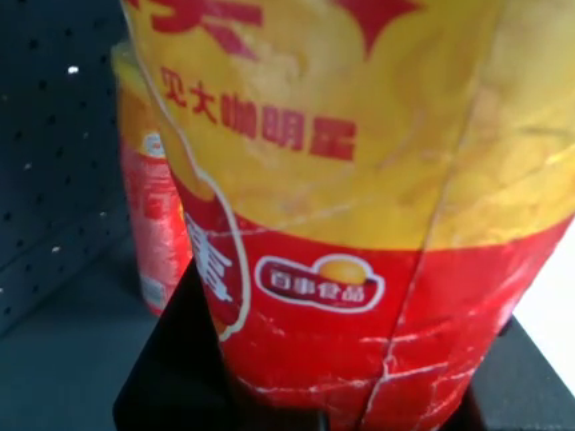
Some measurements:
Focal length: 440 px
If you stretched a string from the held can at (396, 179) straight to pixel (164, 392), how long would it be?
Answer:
Approximately 53 mm.
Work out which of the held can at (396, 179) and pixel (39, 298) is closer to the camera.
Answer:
The held can at (396, 179).
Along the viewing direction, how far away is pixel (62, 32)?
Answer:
Approximately 274 mm.
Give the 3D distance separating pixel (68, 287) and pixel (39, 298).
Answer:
Approximately 24 mm.
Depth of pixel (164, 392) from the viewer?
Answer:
Approximately 71 mm.
